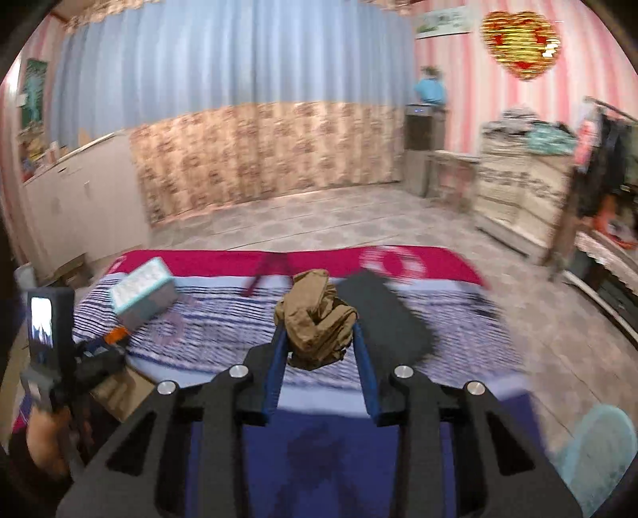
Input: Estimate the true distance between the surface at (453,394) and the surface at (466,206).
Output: 254 centimeters
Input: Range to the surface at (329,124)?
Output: 220 centimeters
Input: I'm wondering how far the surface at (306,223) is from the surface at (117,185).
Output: 149 centimeters
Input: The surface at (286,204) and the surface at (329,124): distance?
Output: 94 centimeters
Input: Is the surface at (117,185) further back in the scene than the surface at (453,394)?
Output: yep
